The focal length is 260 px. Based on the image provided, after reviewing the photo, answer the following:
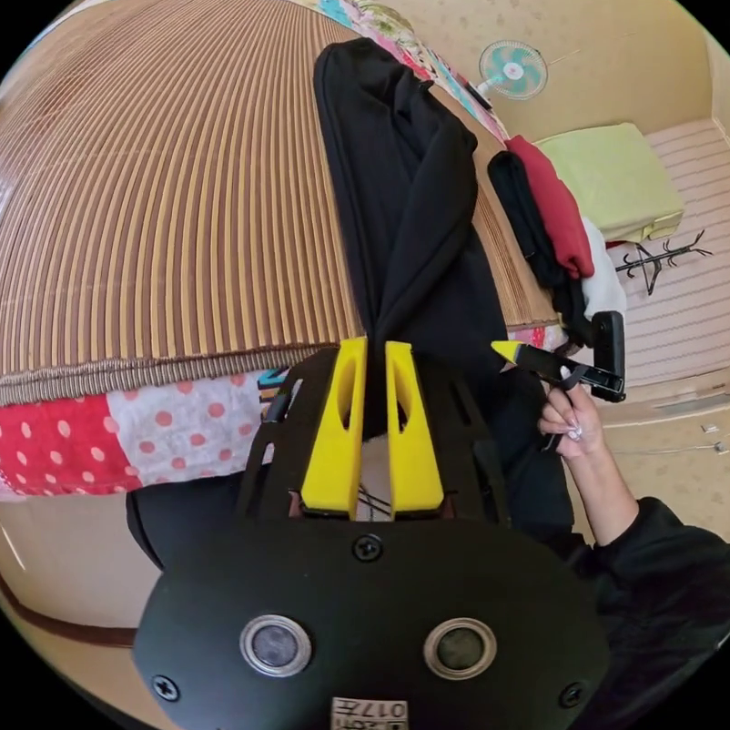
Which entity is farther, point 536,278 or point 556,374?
point 536,278

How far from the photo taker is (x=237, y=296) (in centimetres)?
13.3

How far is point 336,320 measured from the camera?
172 millimetres

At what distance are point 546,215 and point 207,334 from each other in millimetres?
628

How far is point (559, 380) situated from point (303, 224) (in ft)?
0.940

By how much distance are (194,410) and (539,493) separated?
504 millimetres

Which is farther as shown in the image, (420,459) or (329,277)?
(329,277)

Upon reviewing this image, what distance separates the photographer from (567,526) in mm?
318

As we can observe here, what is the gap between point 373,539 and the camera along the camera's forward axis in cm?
5.0

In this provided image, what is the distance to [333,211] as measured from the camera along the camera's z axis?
186 millimetres

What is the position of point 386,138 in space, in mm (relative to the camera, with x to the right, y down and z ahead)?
(21, -263, 227)

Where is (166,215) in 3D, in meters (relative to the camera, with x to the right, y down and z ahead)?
(-0.120, -0.086, 0.109)

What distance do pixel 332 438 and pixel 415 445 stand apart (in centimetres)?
2.6

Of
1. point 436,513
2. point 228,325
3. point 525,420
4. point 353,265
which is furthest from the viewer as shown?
point 525,420

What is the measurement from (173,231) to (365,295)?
0.443 feet

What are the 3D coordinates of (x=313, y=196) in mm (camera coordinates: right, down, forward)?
(-43, -134, 176)

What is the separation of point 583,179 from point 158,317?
88.52 inches

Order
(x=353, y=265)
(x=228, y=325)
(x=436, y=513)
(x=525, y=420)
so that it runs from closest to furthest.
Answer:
(x=436, y=513) < (x=228, y=325) < (x=353, y=265) < (x=525, y=420)

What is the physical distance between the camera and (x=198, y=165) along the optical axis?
12.1 cm

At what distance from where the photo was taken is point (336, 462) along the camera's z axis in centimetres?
7.3

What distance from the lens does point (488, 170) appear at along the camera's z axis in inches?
18.12

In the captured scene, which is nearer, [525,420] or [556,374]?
[556,374]

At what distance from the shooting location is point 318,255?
17.2 cm
